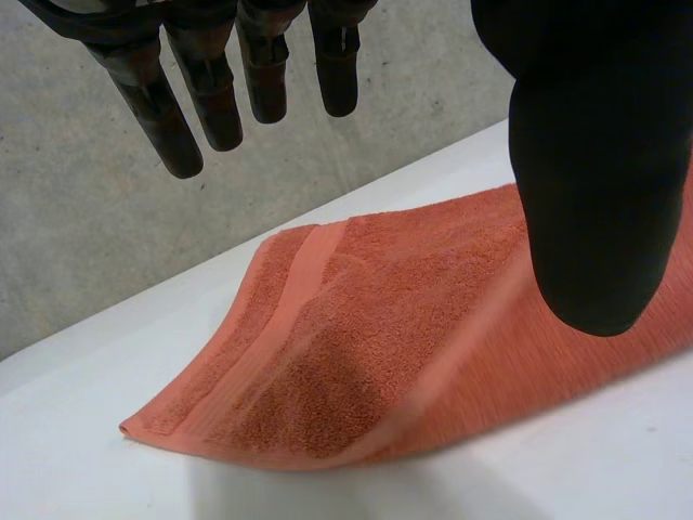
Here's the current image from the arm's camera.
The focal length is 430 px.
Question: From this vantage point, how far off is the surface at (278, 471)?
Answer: About 20.4 cm

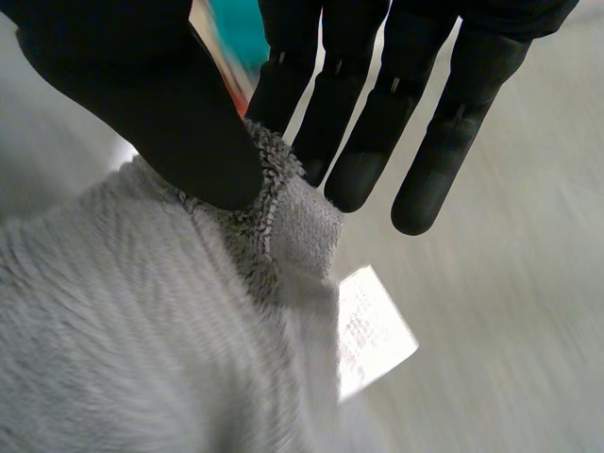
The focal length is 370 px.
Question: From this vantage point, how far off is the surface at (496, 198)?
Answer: About 63.7 cm

